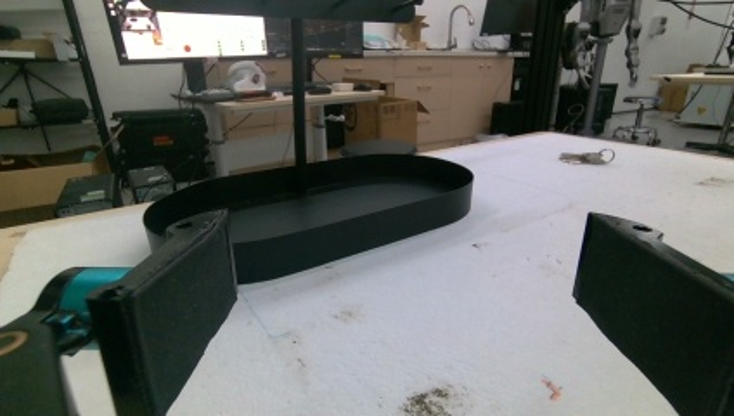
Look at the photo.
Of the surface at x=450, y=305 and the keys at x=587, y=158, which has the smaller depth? The surface at x=450, y=305 is closer to the camera.
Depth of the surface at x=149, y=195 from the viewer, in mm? The surface at x=149, y=195 sits about 1499 millimetres away.
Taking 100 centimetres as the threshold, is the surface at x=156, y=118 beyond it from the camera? yes
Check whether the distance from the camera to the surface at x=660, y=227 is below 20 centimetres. no
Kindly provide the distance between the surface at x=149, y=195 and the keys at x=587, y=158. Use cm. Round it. Estimated: 153 centimetres.
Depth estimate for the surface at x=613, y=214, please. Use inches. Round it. Roughly 14 inches from the viewpoint.
